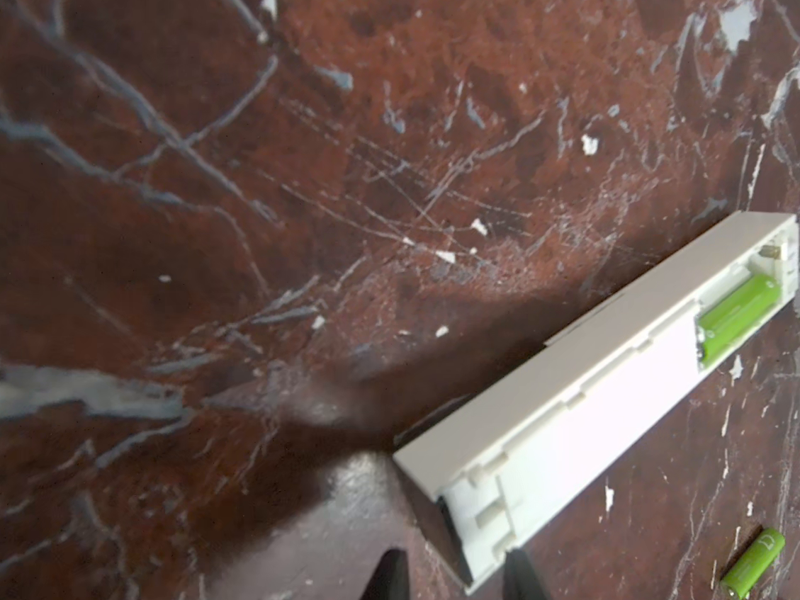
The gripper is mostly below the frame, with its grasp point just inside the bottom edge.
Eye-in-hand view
Operator: I need to center on the remote. Shift left or right?
Robot: right
Operator: Give the along-axis distance from the fingertip plane to the remote. [mm] Just the number.
Robot: 32
Operator: wrist view, how much up or down to line the jaws with the remote? [mm]
Robot: 17 up
